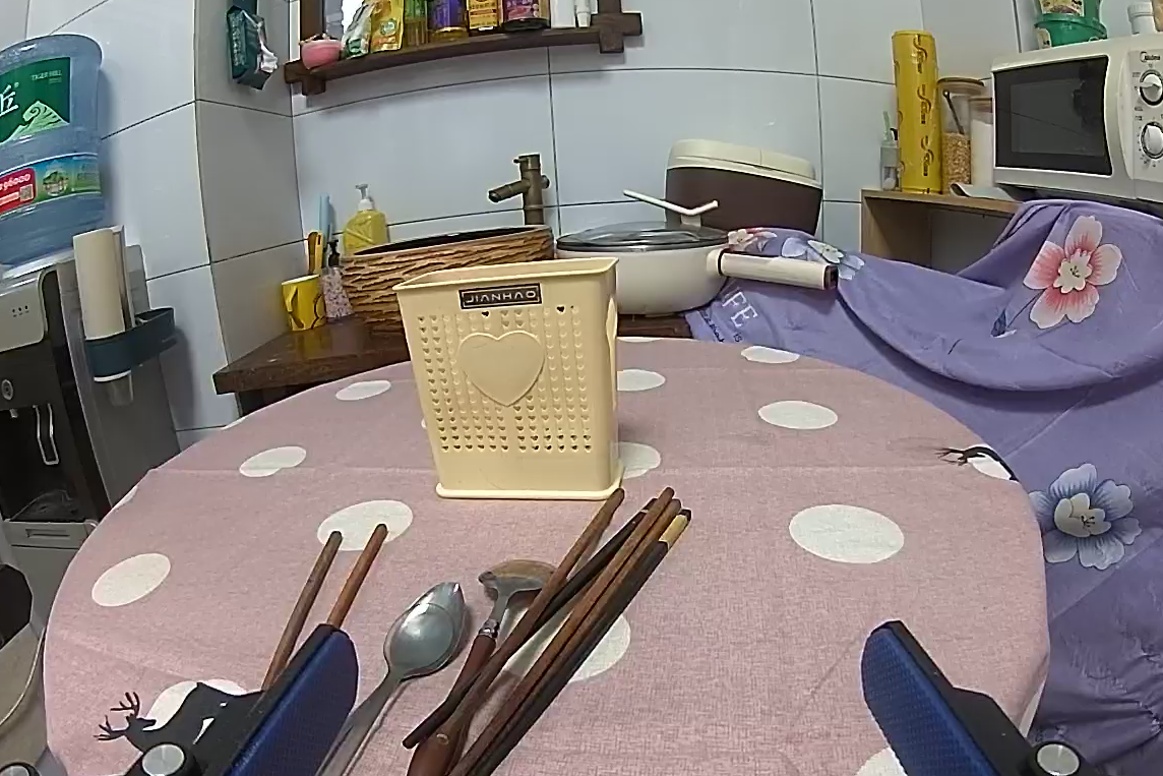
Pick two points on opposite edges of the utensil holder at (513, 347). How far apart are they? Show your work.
Actual size ≈ 13.6 cm
Edge pixels: (416, 383), (615, 378)
Apparent size = √((615 - 416)² + (383 - 378)²) = 199 px
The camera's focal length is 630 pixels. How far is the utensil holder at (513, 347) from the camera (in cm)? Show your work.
Distance = focal length × actual size / apparent size = 630 × 13.6 / 199 = 43.1 cm
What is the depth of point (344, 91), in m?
1.152
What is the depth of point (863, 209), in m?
1.299
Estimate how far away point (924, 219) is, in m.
1.284
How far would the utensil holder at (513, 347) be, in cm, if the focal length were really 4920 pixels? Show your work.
Distance = focal length × actual size / apparent size = 4920 × 13.6 / 199 = 336.2 cm
